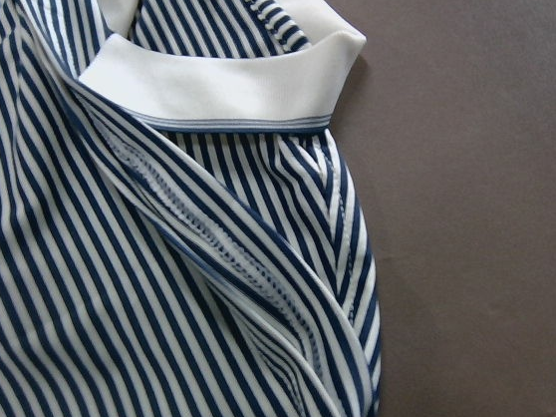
> what is distance of the collar at pixel (228,81) to the camera
20.5 cm from the camera.
> When you look at this picture and think about how far things are from the camera, which would you say is nearer, the spot at (382,0) or the spot at (180,268)?
Looks like the spot at (180,268).
> Depth of the spot at (494,203) from the viewer?
Somewhere near 17.2 cm.
> How far off is the spot at (308,235) from whoever took this picture?
17.9 cm, roughly.
> What's the distance from my viewpoint to the spot at (60,20)?
The camera is 22.5 cm from the spot at (60,20).
